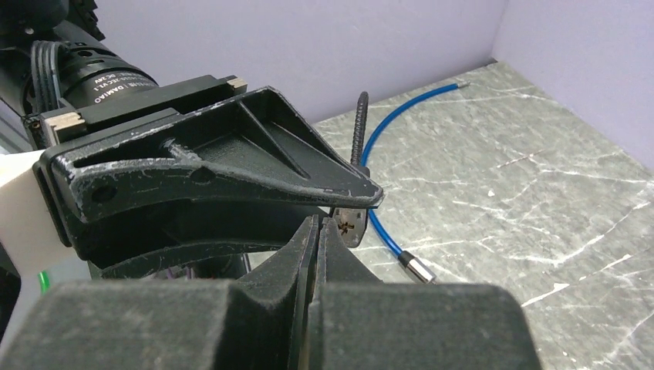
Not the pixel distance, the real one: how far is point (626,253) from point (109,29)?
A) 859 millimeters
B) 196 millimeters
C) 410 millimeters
A
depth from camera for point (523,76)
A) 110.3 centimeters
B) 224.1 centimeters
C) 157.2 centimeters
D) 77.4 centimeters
D
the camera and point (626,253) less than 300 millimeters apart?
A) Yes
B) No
B
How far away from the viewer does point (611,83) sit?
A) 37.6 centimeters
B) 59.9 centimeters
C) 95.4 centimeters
B
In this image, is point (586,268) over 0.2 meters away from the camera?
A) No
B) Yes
B
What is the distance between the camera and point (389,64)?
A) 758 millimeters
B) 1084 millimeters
A
